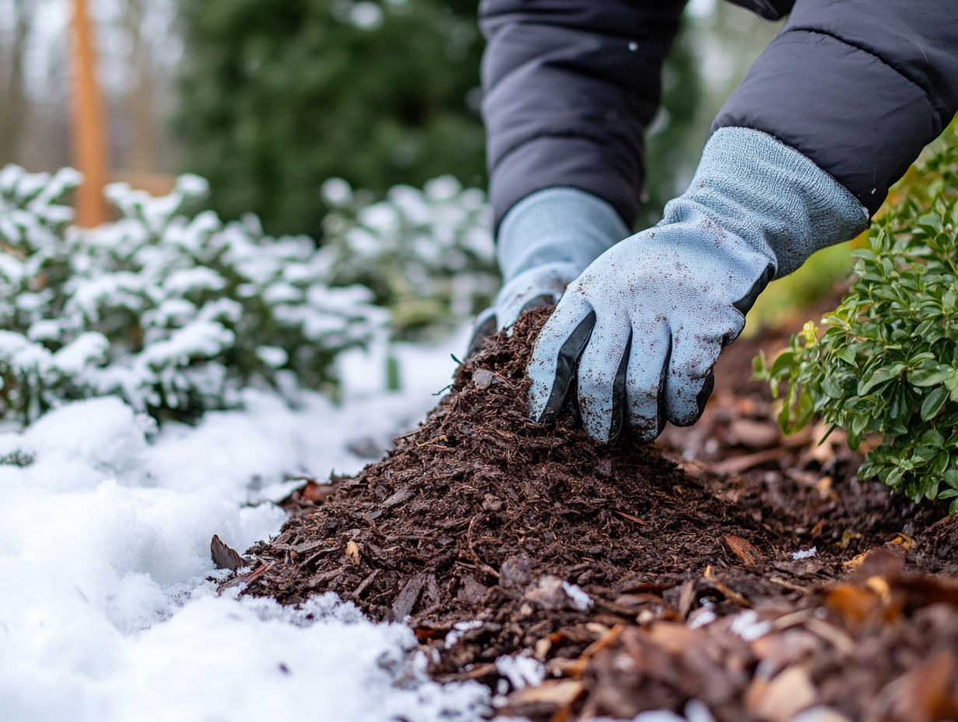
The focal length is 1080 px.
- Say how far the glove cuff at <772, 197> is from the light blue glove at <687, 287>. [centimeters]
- approx. 7.3 centimeters
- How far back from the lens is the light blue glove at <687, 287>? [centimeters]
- approx. 60.1 centimeters
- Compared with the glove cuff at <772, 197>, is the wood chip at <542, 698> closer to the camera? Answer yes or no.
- yes
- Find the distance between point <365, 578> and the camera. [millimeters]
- approx. 559 millimeters
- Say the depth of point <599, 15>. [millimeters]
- approx. 817 millimeters
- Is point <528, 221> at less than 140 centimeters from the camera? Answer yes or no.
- yes
